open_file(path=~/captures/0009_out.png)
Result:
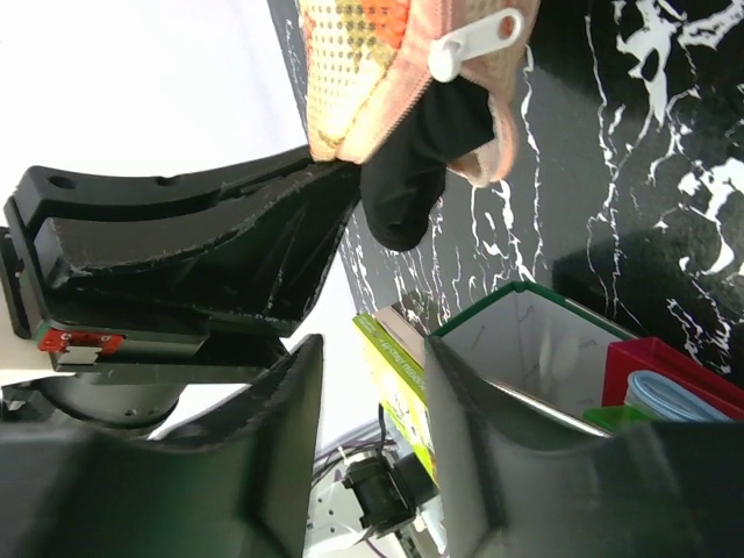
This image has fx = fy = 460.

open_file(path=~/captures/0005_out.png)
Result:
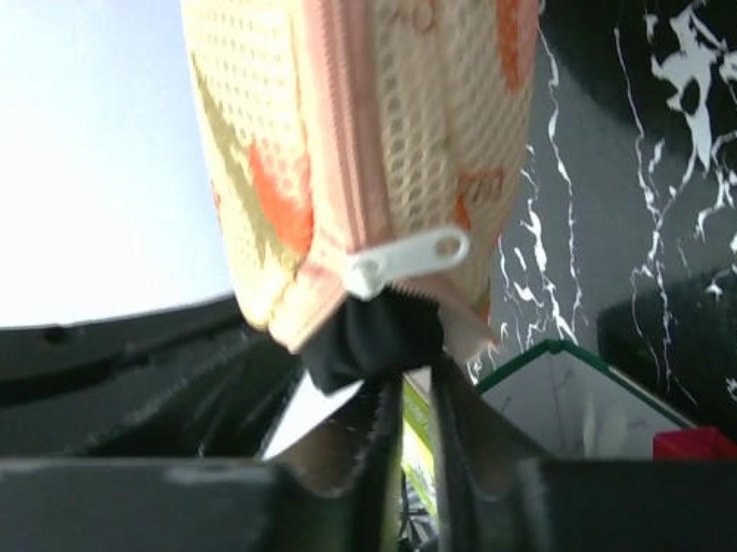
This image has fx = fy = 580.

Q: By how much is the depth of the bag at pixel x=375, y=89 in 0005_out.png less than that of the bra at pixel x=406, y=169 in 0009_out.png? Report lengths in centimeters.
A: 3.4 cm.
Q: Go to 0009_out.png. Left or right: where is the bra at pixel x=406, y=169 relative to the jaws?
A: Right.
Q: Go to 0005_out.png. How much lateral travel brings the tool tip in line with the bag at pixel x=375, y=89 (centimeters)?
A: Left: 0.6 cm.
